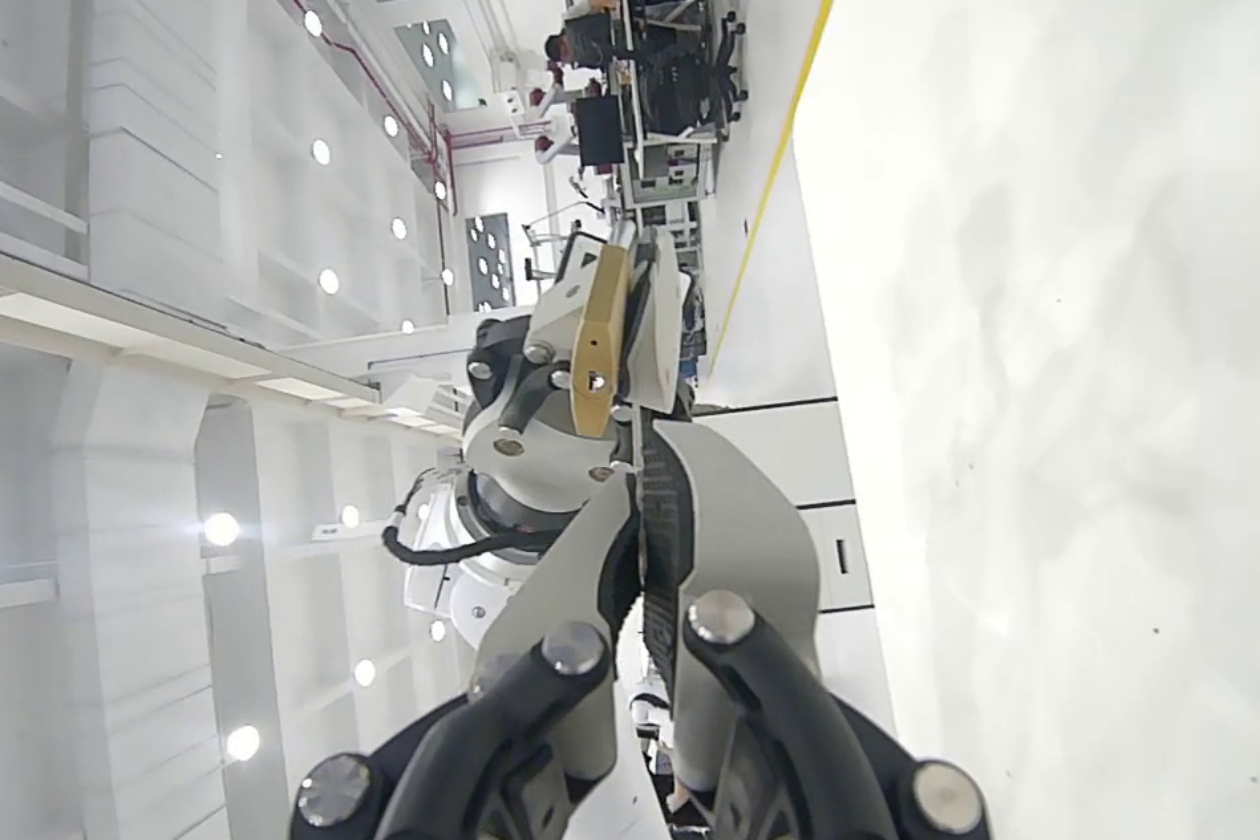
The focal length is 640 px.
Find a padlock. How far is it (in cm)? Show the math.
Position in the image: (598, 356)
Edges: (585, 434), (612, 244)
Apparent span = √((612 − 585)² + (434 − 244)²) = 192 px
Real span ≈ 5.5 cm
Depth = focal length × real span / apparent span = 640 × 5.5 / 192 = 18.3 cm
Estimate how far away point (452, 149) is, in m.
5.428
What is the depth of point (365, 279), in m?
4.719
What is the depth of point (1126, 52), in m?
0.197
